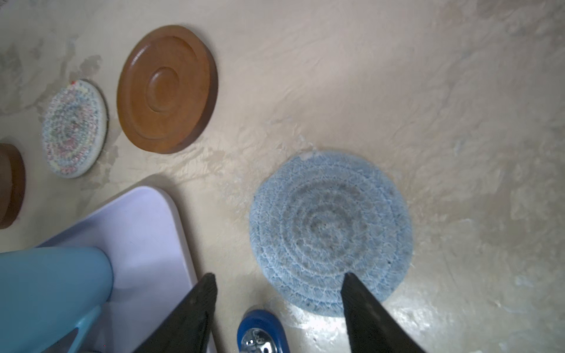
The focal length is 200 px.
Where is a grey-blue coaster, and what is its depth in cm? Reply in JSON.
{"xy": [330, 226], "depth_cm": 13.6}
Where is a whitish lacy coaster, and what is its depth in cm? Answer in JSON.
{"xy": [75, 123], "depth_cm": 22.2}
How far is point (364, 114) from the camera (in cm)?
13.7
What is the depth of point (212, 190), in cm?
17.2
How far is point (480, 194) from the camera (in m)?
0.12
